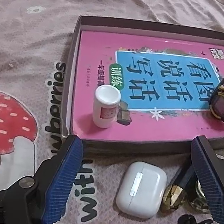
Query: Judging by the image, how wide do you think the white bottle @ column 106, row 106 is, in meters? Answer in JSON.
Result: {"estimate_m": 0.026}
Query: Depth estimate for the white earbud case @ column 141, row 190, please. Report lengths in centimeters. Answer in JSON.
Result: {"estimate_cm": 19.6}
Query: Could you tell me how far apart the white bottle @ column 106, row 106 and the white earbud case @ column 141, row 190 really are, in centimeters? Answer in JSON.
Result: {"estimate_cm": 9.1}
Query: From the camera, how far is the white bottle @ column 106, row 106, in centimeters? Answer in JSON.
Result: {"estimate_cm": 21.4}
